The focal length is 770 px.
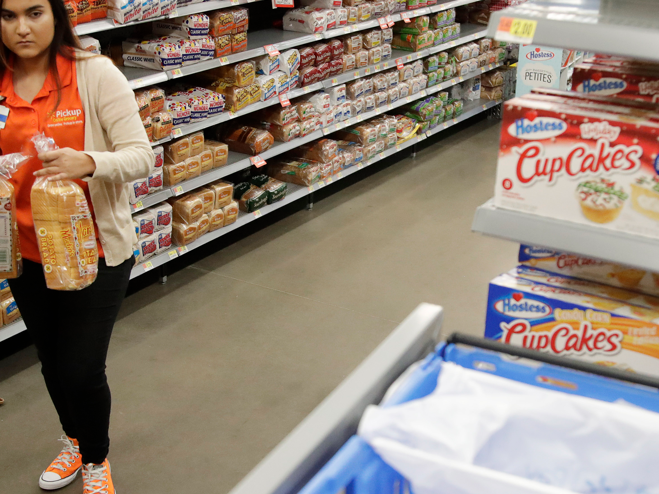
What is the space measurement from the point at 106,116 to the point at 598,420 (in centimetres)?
164

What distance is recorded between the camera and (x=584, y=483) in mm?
1042

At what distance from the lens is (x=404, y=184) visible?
19.6ft

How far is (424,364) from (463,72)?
625cm

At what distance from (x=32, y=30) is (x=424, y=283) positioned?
280 cm

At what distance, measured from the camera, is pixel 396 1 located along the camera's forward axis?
585 cm

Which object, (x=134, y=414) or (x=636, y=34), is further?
(x=134, y=414)

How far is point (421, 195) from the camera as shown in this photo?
5.74 metres

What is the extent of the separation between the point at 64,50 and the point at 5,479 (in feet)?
5.32

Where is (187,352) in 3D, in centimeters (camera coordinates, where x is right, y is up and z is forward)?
(-68, -50, 368)

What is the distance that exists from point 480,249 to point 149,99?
221 centimetres

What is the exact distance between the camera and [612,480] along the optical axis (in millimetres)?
1026

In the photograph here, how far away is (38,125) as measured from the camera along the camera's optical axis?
7.10 ft

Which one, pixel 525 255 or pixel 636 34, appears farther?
pixel 525 255

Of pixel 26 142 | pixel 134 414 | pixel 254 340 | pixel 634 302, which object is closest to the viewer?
pixel 634 302

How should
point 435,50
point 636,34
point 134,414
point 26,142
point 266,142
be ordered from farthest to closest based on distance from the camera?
point 435,50
point 266,142
point 134,414
point 26,142
point 636,34

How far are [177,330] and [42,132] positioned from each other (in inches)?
73.0

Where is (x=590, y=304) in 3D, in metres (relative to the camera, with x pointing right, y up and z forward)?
(0.52, -0.11, 1.53)

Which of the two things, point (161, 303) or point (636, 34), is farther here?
point (161, 303)

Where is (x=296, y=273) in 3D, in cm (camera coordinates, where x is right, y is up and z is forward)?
(-19, -15, 451)

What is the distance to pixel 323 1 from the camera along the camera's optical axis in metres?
5.18

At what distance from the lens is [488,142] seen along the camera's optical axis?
7.10 meters

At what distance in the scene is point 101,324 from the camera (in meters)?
2.35
